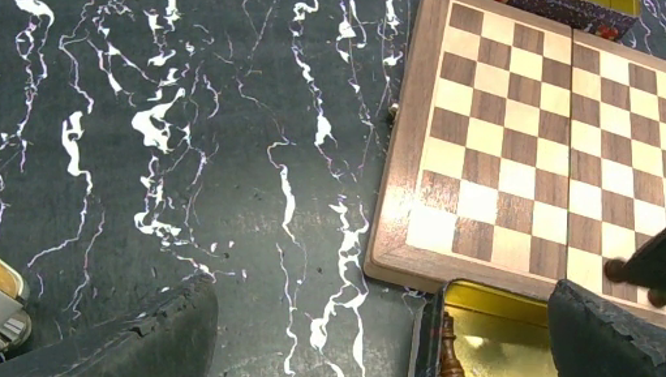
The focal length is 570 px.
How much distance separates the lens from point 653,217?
1.413 ft

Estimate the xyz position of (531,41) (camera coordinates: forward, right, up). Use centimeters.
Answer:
(50.1, 17.9, 13.3)

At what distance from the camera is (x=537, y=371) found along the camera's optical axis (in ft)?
1.234

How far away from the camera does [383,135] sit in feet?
1.500

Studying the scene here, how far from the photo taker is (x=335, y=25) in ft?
1.658

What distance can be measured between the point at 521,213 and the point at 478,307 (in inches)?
3.20

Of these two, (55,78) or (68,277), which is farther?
(55,78)

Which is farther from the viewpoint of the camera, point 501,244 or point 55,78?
point 55,78

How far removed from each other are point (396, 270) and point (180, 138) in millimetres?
184

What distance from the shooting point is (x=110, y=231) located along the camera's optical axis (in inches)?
15.13

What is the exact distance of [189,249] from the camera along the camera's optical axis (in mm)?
386

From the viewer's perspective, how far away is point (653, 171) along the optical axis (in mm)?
453

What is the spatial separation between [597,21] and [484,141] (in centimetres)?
18.9

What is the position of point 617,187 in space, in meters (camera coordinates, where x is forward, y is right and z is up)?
(0.438, 0.231, 0.002)

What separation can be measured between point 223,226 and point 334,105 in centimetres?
13.7

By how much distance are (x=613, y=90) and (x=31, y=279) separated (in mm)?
478

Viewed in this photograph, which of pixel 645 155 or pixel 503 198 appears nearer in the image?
pixel 503 198

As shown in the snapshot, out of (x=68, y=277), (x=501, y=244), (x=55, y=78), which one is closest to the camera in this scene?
(x=68, y=277)

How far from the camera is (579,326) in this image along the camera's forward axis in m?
0.118

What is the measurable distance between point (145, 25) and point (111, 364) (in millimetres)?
422

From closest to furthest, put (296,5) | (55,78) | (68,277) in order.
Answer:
(68,277), (55,78), (296,5)

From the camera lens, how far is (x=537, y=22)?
1.686 feet

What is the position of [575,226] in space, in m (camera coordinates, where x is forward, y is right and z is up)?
(0.413, 0.185, -0.029)
